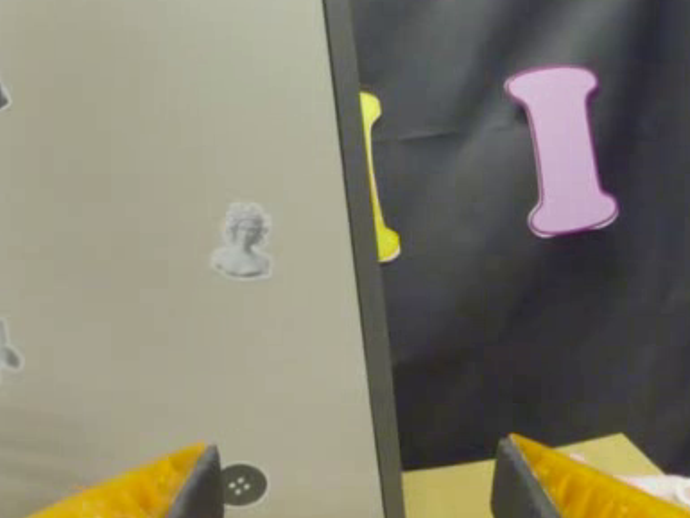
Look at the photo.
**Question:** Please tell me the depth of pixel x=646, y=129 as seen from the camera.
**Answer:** About 84.5 cm

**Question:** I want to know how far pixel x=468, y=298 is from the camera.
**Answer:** About 88.2 cm

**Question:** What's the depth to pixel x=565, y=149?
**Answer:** About 86.4 cm

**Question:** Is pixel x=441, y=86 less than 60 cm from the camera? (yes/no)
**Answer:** No

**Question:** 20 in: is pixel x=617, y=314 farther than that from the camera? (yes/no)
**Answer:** Yes

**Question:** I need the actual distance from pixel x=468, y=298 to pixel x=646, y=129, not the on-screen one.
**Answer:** About 43.9 cm

